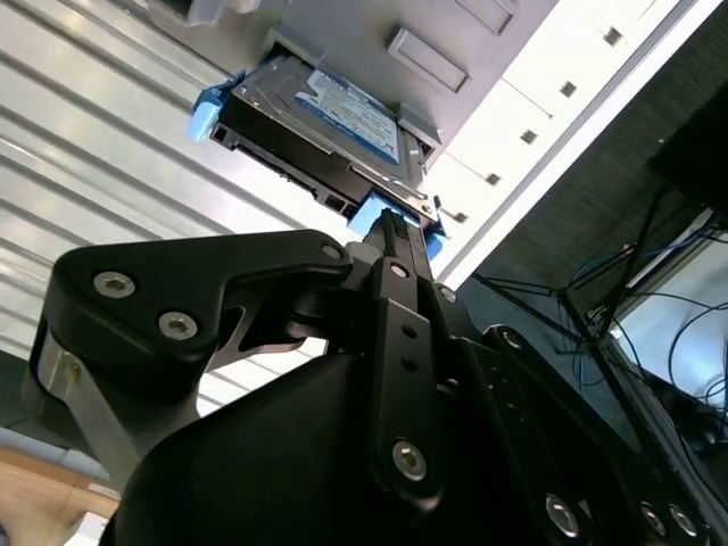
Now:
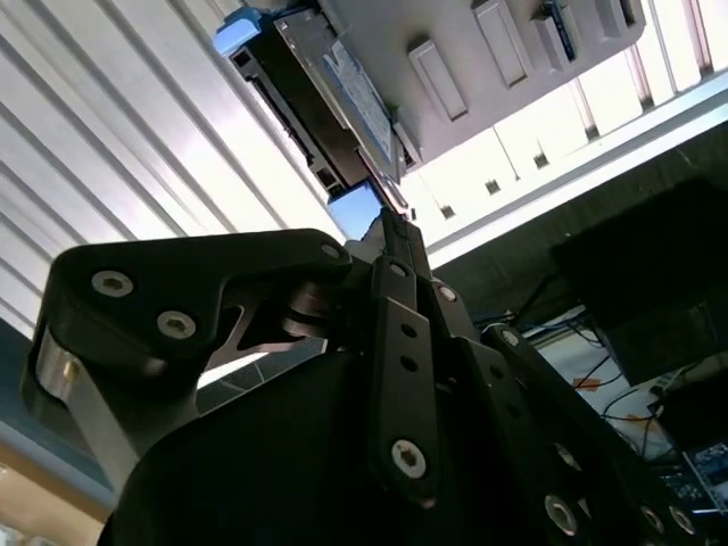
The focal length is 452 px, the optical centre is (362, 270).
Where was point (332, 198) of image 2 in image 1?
[349, 219]
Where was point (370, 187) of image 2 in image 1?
[376, 195]
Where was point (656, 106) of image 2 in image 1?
out of view
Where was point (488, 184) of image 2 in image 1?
[524, 136]
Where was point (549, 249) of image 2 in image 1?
[646, 164]
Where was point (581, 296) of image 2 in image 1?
[704, 199]
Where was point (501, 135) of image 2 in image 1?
[515, 84]
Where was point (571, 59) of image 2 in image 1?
out of view
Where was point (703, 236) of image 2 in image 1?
out of view
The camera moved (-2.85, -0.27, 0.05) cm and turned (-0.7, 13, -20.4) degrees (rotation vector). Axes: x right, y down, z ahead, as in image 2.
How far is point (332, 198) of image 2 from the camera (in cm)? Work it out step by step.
Same point in image 1: (349, 219)
Lens distortion: small
Corrected for the turn = (349, 219) rotated by (0.7, -13, 20.4) degrees = (267, 192)
Shift in x = 267 - 332 = -65 px
Pixels from centre = 267 - 362 = -95 px
Depth = (focal length · move right - pixels from centre · move ahead) / shift = (452 · (-2.85) - (-95) · 0.05) / (-65) = (-1288.2 - (-4.75)) / (-65) = -1283.45 / (-65) = 19.7 cm
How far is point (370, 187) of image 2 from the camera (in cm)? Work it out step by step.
Same point in image 1: (376, 195)
Lens distortion: small
Corrected for the turn = (376, 195) rotated by (0.7, -13, 20.4) degrees = (301, 180)
Shift in x = 301 - 370 = -69 px
Pixels from centre = 301 - 362 = -61 px
Depth = (focal length · move right - pixels from centre · move ahead) / shift = (452 · (-2.85) - (-61) · 0.05) / (-69) = (-1288.2 - (-3.05)) / (-69) = -1285.15 / (-69) = 18.6 cm
